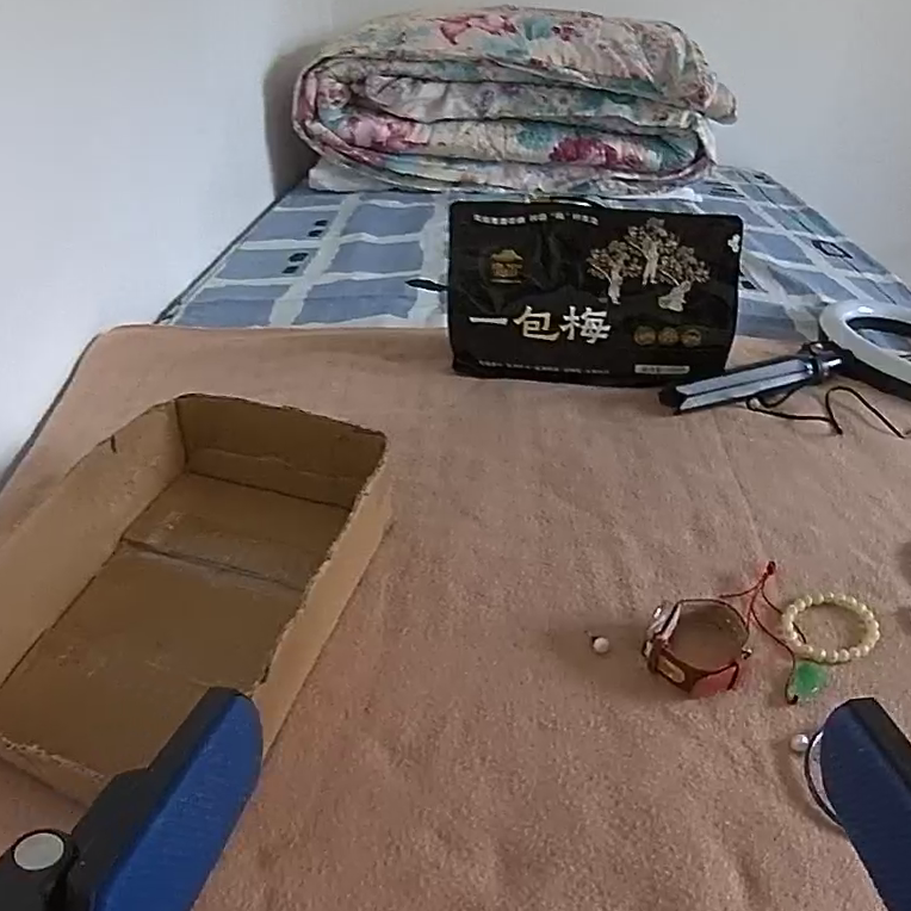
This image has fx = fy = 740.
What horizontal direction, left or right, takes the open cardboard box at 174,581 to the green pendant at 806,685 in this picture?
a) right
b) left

a

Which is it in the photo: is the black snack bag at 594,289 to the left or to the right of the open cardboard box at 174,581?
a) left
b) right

b

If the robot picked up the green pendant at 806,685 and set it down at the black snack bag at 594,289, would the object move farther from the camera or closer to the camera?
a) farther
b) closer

a

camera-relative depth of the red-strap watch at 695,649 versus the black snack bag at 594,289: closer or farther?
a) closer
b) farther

a

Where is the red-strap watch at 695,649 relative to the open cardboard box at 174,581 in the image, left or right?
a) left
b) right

b

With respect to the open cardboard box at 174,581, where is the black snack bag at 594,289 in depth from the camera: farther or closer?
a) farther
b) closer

a

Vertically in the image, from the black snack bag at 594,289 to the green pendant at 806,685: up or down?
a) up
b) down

b

